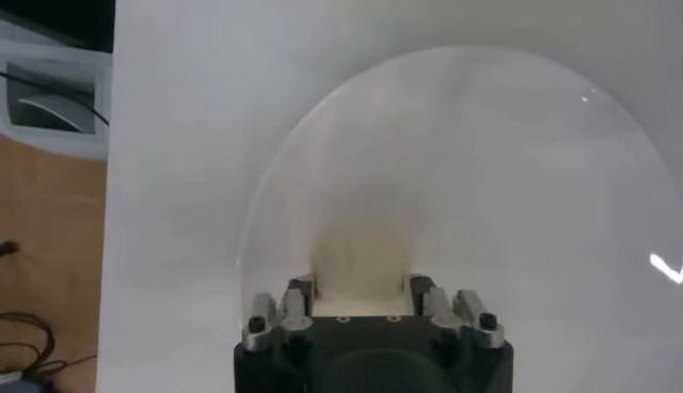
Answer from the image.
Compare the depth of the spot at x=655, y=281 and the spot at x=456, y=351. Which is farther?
The spot at x=655, y=281
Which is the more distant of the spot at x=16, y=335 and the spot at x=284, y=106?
The spot at x=16, y=335
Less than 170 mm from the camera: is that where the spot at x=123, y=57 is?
No
